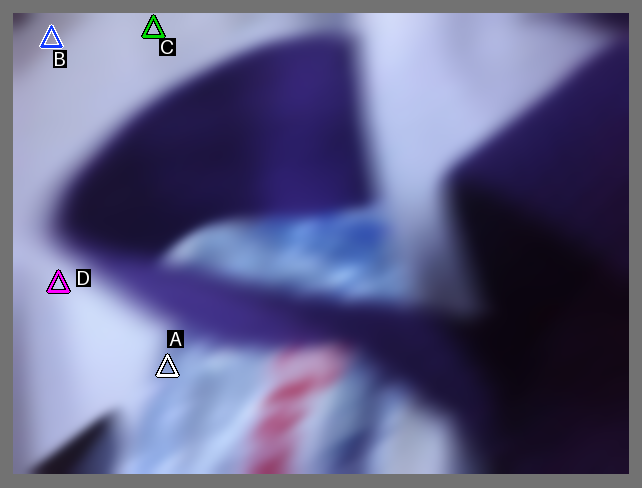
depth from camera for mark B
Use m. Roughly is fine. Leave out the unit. 0.16
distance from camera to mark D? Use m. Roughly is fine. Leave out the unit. 0.16
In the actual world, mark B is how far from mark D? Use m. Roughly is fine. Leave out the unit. 0.09
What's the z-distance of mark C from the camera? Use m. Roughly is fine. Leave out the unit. 0.15
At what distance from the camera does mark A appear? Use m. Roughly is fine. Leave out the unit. 0.15
